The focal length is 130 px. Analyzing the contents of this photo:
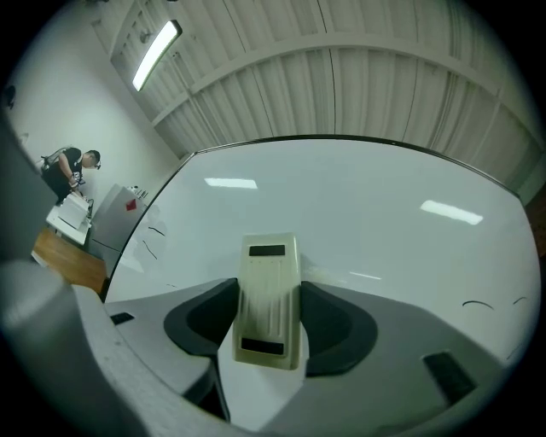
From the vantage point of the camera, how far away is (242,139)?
1552mm

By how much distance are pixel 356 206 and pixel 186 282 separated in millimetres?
239

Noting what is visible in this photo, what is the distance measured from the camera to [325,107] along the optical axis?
92.9 centimetres

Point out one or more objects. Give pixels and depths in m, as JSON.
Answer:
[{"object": "eraser", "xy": [269, 299], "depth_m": 0.089}]

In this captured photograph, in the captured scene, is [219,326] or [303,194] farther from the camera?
[303,194]

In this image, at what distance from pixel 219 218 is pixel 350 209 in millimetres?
180

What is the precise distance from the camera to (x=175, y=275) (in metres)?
0.16

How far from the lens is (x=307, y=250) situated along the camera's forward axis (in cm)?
13.1

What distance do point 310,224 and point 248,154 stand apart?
0.22m

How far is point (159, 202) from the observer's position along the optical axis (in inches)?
11.76

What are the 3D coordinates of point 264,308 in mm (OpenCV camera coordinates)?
(-7, 70, 86)

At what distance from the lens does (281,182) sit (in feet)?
0.63

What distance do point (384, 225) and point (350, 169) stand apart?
0.10 m

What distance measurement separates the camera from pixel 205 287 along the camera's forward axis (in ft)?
0.26

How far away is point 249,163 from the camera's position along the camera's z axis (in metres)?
0.25

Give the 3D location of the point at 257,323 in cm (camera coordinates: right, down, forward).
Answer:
(-1.2, 8.0, 8.0)

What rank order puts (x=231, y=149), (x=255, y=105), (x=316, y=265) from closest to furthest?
(x=316, y=265)
(x=231, y=149)
(x=255, y=105)

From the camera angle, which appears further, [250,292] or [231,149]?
[231,149]
